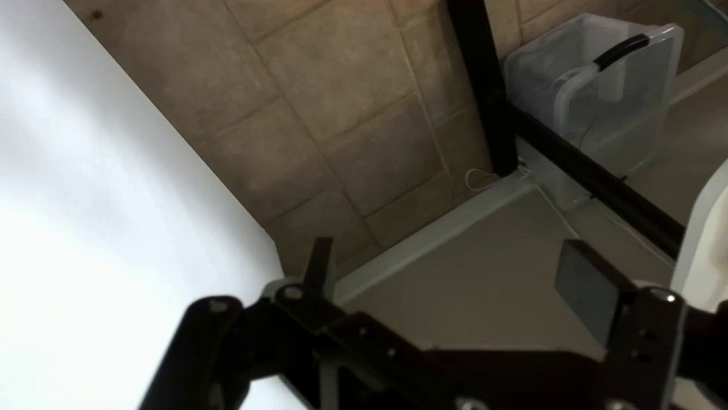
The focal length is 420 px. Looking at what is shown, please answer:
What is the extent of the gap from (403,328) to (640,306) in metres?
1.164

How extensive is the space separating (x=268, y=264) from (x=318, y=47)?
48.8cm

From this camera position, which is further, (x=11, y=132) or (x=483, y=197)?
(x=483, y=197)

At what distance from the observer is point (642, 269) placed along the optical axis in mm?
1054

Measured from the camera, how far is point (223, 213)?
845 mm

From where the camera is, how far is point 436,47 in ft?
3.218

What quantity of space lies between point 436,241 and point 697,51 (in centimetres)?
99.8

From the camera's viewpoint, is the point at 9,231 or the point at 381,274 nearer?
the point at 9,231

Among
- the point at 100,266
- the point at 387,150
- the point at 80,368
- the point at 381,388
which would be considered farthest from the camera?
the point at 387,150

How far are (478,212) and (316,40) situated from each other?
2.479 feet

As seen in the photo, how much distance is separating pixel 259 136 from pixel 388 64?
341 millimetres

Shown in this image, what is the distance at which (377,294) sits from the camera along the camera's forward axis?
1.332 m

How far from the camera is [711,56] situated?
1.335 meters

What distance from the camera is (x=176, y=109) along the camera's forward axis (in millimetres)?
851

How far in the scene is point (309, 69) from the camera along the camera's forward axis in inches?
35.62

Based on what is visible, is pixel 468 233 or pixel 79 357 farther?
pixel 468 233

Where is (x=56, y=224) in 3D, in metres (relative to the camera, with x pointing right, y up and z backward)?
(-0.283, -0.017, -0.381)

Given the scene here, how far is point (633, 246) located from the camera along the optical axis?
1097mm

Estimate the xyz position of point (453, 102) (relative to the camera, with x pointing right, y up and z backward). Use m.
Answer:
(0.226, 0.274, -1.097)

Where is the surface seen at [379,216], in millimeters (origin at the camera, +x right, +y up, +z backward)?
(35, -31, -1260)

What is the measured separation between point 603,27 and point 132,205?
1070 mm

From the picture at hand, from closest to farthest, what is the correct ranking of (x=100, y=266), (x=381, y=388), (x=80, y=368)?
(x=381, y=388) < (x=80, y=368) < (x=100, y=266)

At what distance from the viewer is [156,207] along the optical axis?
1.913ft
